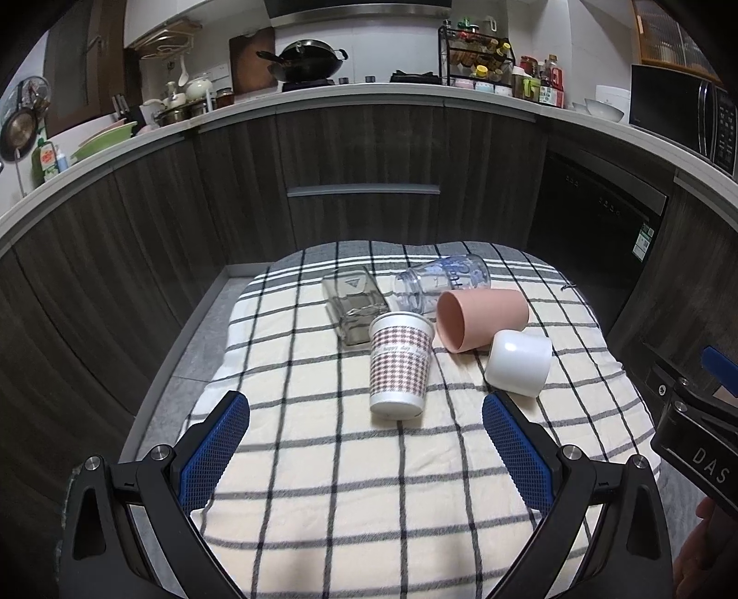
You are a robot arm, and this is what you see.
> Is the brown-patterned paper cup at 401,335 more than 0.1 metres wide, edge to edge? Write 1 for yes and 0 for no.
0
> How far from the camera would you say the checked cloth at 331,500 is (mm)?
210
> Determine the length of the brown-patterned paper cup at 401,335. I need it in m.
0.106
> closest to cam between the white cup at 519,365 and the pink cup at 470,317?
white cup
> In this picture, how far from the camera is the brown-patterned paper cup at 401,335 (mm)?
272
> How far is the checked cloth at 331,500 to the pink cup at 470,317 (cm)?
22.8
